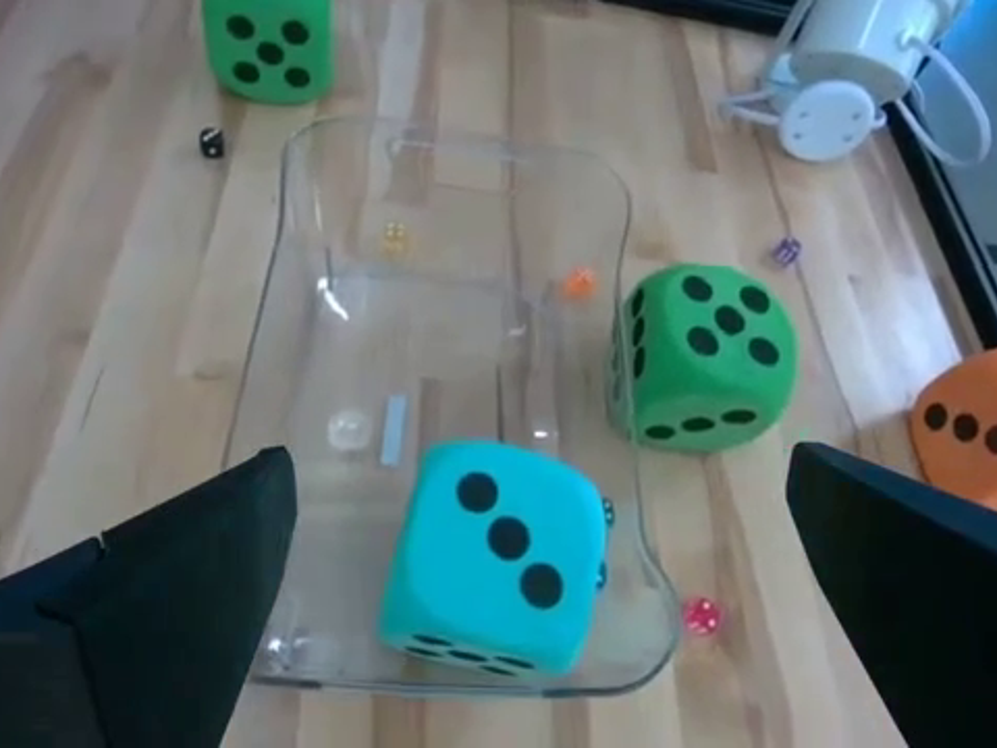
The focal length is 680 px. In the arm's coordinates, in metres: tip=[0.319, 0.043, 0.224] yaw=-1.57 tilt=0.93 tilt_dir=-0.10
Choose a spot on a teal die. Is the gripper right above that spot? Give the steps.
Teal die: at (497, 570)
Where the gripper would land: (446, 689)
Offset right in the picture ≈ 0.012 m
Offset up in the picture ≈ 0.031 m
Picture right, in the arm's axes = (cos(yaw), sin(yaw)) = (cos(-1.57), sin(-1.57)) = (0.001, -1.000)
Picture up, in the arm's axes = (-sin(yaw), cos(yaw)) = (1.000, 0.001)
Move = offset right * picture right + offset up * picture up = 0.012 * (0.001, -1.000) + 0.031 * (1.000, 0.001) = (0.031, -0.012) m
New position = tip + move = (0.319, 0.043) + (0.031, -0.012) = (0.350, 0.031) m
Length of the move = sqrt(0.031^2 + (-0.012)^2) = 0.033 m
Lined up (within 0.02 m)? 0.033 >= 0.02, so no
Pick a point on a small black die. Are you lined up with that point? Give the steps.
Small black die: at (212, 136)
Where the gripper would land: (446, 689)
Offset right in the picture ≈ -0.163 m
Offset up in the picture ≈ 0.310 m
Picture right, in the arm's axes = (cos(yaw), sin(yaw)) = (cos(-1.57), sin(-1.57)) = (0.001, -1.000)
Picture up, in the arm's axes = (-sin(yaw), cos(yaw)) = (1.000, 0.001)
Move = offset right * picture right + offset up * picture up = -0.163 * (0.001, -1.000) + 0.310 * (1.000, 0.001) = (0.310, 0.163) m
New position = tip + move = (0.319, 0.043) + (0.310, 0.163) = (0.629, 0.206) m
Length of the move = sqrt(0.310^2 + 0.163^2) = 0.350 m
Lined up (within 0.02 m)? 0.350 >= 0.02, so no
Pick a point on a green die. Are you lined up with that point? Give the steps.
Green die: at (705, 366)
Where the gripper would land: (446, 689)
Offset right in the picture ≈ 0.114 m
Offset up in the picture ≈ 0.136 m
Picture right, in the arm's axes = (cos(yaw), sin(yaw)) = (cos(-1.57), sin(-1.57)) = (0.001, -1.000)
Picture up, in the arm's axes = (-sin(yaw), cos(yaw)) = (1.000, 0.001)
Move = offset right * picture right + offset up * picture up = 0.114 * (0.001, -1.000) + 0.136 * (1.000, 0.001) = (0.136, -0.114) m
New position = tip + move = (0.319, 0.043) + (0.136, -0.114) = (0.455, -0.071) m
Length of the move = sqrt(0.136^2 + (-0.114)^2) = 0.177 m
Lined up (within 0.02 m)? 0.177 >= 0.02, so no
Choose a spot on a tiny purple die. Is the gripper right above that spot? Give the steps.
Tiny purple die: at (788, 248)
Where the gripper would land: (446, 689)
Offset right in the picture ≈ 0.235 m
Offset up in the picture ≈ 0.297 m
Picture right, in the arm's axes = (cos(yaw), sin(yaw)) = (cos(-1.57), sin(-1.57)) = (0.001, -1.000)
Picture up, in the arm's axes = (-sin(yaw), cos(yaw)) = (1.000, 0.001)
Move = offset right * picture right + offset up * picture up = 0.235 * (0.001, -1.000) + 0.297 * (1.000, 0.001) = (0.297, -0.235) m
New position = tip + move = (0.319, 0.043) + (0.297, -0.235) = (0.616, -0.192) m
Length of the move = sqrt(0.297^2 + (-0.235)^2) = 0.379 m
Lined up (within 0.02 m)? 0.379 >= 0.02, so no
